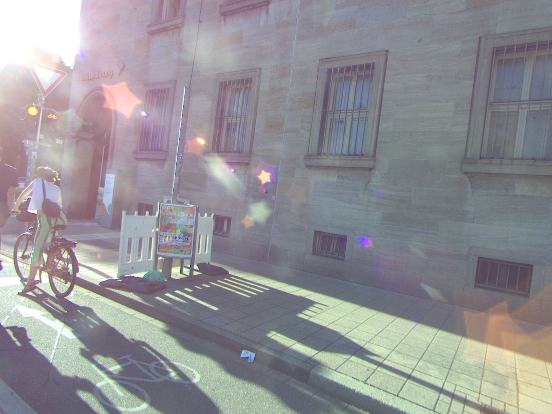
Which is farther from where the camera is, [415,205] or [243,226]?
[243,226]

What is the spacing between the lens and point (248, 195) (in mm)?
8900

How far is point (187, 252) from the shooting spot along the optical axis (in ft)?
19.4

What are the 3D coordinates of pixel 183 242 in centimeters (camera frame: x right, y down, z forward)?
(-157, 58, 591)

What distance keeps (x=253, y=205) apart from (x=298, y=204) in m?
1.36

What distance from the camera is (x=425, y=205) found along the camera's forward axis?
20.9ft

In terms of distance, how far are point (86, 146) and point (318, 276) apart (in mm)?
11840

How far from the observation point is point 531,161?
5657 mm

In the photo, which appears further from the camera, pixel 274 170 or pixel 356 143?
pixel 274 170

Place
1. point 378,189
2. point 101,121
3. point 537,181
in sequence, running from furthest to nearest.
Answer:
point 101,121 → point 378,189 → point 537,181

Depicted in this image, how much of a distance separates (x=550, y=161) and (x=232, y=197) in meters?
6.92

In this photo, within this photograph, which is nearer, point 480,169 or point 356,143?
point 480,169

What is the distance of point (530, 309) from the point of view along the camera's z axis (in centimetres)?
529

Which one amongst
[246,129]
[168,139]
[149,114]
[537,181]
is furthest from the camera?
[149,114]

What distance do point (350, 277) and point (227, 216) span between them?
3813mm

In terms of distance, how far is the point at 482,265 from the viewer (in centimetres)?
586

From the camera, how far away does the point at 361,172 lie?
7.16m

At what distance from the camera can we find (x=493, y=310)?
556 centimetres

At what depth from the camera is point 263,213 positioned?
8576 millimetres

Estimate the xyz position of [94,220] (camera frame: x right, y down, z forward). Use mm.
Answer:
(-7561, 568, 14796)

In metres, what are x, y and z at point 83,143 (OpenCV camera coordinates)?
(-7.76, -2.47, 14.44)

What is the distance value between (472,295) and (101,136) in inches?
593

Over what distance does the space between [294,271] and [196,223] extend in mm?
2833
